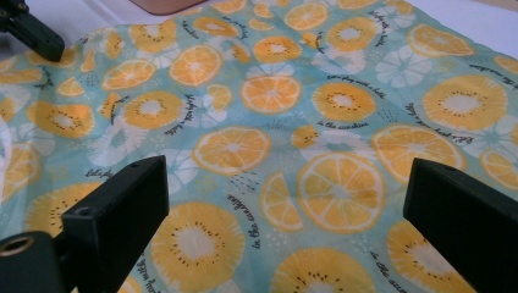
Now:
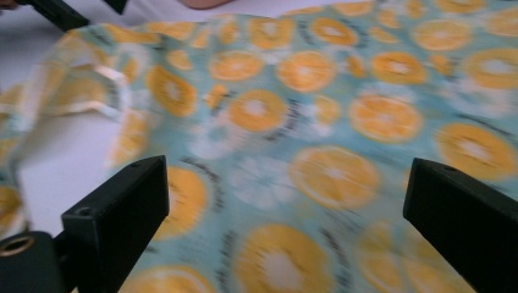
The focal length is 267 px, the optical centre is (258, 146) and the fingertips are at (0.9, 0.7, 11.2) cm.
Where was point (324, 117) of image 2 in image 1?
[218, 104]
